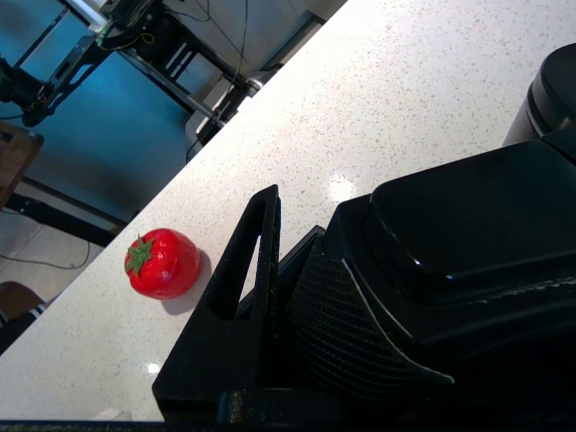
Side to side, the width of the red strawberry is about 8.1 centimeters.
